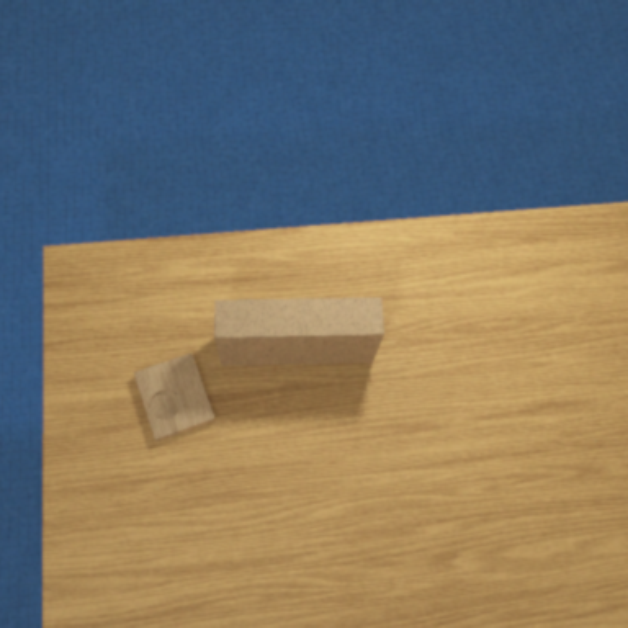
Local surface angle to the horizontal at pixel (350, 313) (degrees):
0
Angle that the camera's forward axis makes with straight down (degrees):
20
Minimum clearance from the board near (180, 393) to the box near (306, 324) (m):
0.033
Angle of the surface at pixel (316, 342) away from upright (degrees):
1
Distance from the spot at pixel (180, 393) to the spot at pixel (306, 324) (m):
0.219
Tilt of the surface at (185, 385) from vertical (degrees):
89
